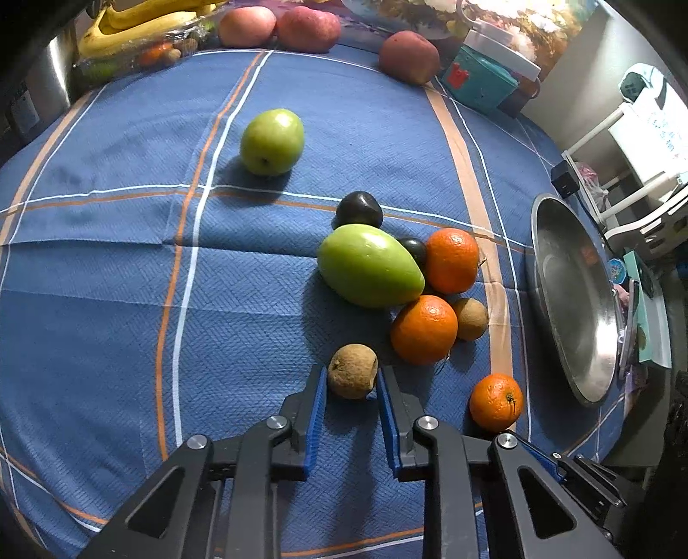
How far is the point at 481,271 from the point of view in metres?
0.179

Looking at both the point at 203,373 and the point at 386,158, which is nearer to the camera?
the point at 203,373

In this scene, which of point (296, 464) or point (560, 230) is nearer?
point (296, 464)

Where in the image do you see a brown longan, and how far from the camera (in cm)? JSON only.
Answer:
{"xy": [353, 376], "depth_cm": 11.3}

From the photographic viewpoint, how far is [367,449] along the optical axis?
4.87 inches

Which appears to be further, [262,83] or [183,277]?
[262,83]

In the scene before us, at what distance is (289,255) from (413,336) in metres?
0.076

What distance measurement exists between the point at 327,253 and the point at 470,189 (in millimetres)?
160

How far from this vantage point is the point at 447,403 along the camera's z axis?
0.144 metres

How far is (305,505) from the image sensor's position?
10.5 cm

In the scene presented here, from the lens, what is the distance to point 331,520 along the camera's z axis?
0.106m

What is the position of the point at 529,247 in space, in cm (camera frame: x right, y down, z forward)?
(15.3, -4.7, 18.3)

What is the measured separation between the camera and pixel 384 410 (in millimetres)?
93

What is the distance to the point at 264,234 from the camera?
0.136m

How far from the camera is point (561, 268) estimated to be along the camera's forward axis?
0.764 ft

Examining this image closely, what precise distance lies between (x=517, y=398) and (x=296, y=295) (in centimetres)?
14.3

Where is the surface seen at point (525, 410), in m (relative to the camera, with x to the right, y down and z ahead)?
(0.141, 0.086, 0.163)

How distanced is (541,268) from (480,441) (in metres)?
0.153
